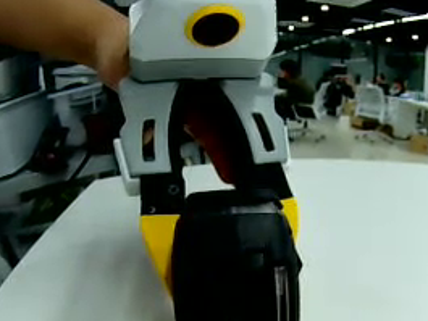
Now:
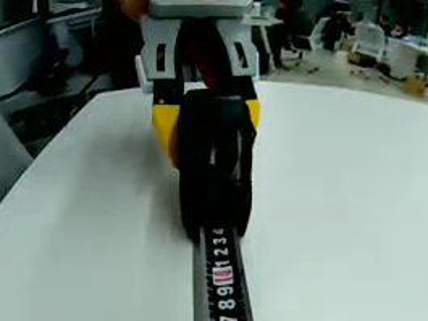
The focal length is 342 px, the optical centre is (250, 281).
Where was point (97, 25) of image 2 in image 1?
[99, 100]
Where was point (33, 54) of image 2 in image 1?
[36, 130]
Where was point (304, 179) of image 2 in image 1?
[357, 307]
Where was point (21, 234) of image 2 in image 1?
out of view
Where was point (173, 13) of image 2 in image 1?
[163, 74]
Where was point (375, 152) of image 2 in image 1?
out of view
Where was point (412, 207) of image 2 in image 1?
out of view
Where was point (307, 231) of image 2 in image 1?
out of view
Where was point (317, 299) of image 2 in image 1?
out of view
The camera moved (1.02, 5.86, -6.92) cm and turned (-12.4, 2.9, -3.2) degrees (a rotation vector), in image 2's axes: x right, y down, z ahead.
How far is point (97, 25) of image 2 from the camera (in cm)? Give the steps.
In image 1: (99, 100)
Lens distortion: too large to triangulate
Depth ≈ 86.5 cm
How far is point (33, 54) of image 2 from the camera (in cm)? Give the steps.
In image 1: (36, 130)
Lens distortion: too large to triangulate
Depth ≈ 88.1 cm
